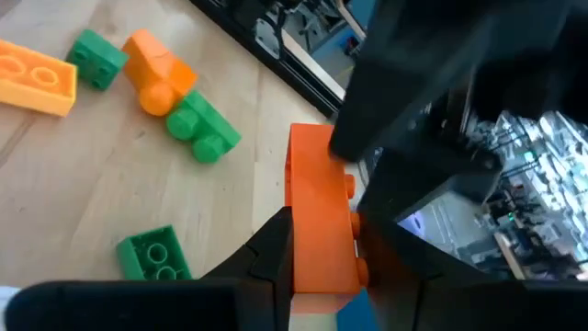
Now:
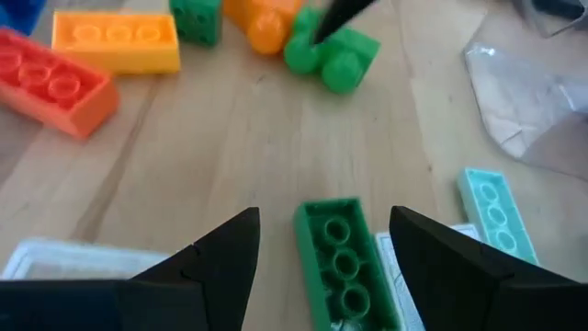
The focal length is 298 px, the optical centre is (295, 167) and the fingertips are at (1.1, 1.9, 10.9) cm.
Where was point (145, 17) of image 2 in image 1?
[46, 57]
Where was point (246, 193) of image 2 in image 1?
[108, 236]
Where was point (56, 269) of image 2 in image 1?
out of view
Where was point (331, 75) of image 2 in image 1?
[199, 149]
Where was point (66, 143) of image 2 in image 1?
out of view
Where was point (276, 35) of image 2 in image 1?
[164, 104]
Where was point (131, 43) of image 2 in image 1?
[23, 80]
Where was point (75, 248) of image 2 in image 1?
out of view
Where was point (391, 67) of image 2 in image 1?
[245, 151]
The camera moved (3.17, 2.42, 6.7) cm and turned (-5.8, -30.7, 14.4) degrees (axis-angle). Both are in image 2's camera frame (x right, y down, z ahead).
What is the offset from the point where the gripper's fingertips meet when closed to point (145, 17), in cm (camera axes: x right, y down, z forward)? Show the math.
Match in image 1: (46, 57)
Lens distortion: small
Without the rotation = (46, 57) rotated by (5.8, 30.7, -14.4) degrees = (225, 87)
Parallax in x = 225 - 145 = 80 px
Pixels from centre = 225 - 295 = -70 px
Depth = (focal length * move right - pixels from centre * move ahead) / parallax = (298 * 3.17 - (-70) * 6.7) / 80 = (944.66 - (-469)) / 80 = 1413.66 / 80 = 17.7 cm
Right of the camera: about -9.1 cm
Down from the camera: about -9.1 cm
From the fingertips = (right, down, depth) - fingertips = (-9.1, -9.1, 17.7) - (1.1, 1.9, 10.9) = (-10.2, -11.0, 6.8) cm
Would closing now pinch that exact spot? no
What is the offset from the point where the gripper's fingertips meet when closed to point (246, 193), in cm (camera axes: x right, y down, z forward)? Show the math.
Match in image 1: (108, 236)
Lens distortion: small
Without the rotation = (108, 236) rotated by (5.8, 30.7, -14.4) degrees = (303, 216)
Parallax in x = 303 - 246 = 57 px
Pixels from centre = 303 - 295 = 8 px
Depth = (focal length * move right - pixels from centre * move ahead) / parallax = (298 * 3.17 - 8 * 6.7) / 57 = (944.66 - 53.6) / 57 = 891.06 / 57 = 15.6 cm
Right of the camera = (x - centre x) * depth / focal length = (246 - 295) * 15.6 / 298 = -2.6 cm
Down from the camera = (y - centre y) * depth / focal length = (193 - 167) * 15.6 / 298 = 1.4 cm
From the fingertips = (right, down, depth) - fingertips = (-2.6, 1.4, 15.6) - (1.1, 1.9, 10.9) = (-3.7, -0.5, 4.7) cm
Would closing now pinch that exact spot? no
